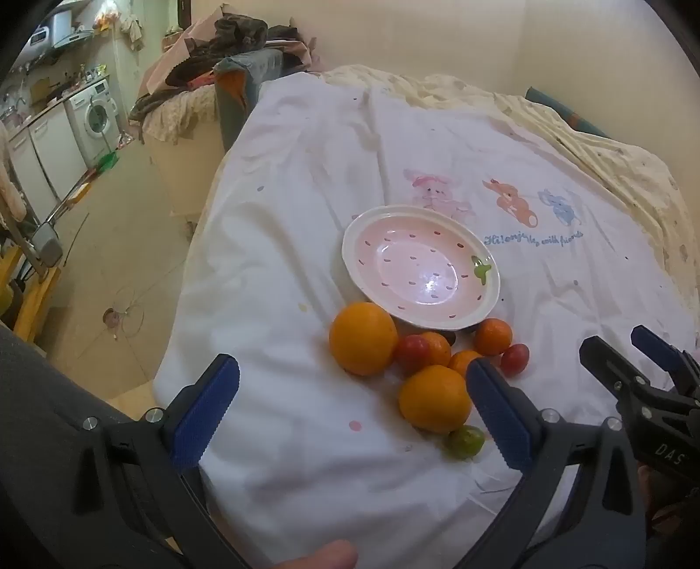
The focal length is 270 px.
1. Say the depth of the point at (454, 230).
14.2 in.
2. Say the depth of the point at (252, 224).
12.1 in.
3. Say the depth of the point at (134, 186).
47.5 in.
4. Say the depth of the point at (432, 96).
34.8 in.
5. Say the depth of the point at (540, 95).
39.7 in.
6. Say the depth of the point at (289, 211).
12.8 in.
